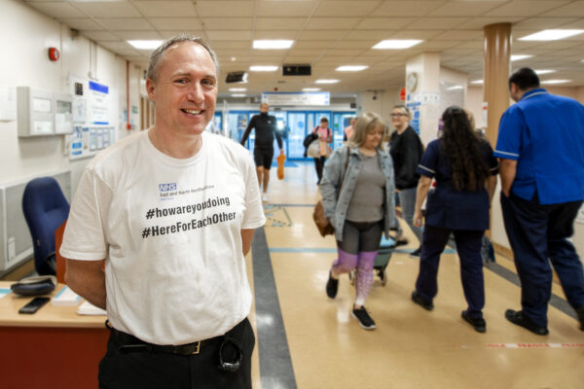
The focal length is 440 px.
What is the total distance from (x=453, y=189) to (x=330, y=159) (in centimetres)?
85

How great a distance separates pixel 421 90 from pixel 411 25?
7.01 ft

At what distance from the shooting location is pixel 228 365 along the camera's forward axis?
119cm

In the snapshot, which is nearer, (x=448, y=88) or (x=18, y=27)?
(x=18, y=27)

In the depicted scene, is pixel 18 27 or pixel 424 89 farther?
pixel 424 89

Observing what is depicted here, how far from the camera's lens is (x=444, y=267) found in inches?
171

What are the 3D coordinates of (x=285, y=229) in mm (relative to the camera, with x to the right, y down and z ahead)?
(-84, 472, 5836)

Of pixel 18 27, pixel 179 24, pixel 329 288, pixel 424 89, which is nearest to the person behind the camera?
pixel 329 288

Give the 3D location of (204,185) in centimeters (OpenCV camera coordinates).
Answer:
(-24, -3, 122)

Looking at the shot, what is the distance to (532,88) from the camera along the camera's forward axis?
9.81 feet

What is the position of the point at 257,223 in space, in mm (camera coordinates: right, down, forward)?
(-115, 96, 1464)

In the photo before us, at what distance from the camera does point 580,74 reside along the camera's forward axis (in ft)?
36.0

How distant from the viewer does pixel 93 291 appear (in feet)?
4.16

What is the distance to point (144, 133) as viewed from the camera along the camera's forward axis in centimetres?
123

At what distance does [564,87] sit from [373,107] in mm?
6015

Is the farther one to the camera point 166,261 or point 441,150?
point 441,150

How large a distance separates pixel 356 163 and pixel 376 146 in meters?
0.21

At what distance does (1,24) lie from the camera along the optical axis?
422 cm

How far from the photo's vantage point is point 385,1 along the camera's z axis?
4.77 metres

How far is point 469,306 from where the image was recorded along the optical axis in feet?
10.1

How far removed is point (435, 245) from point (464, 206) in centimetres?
38

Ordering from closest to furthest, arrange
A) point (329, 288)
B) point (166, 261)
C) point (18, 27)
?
point (166, 261)
point (329, 288)
point (18, 27)

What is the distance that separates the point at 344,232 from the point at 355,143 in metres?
0.61
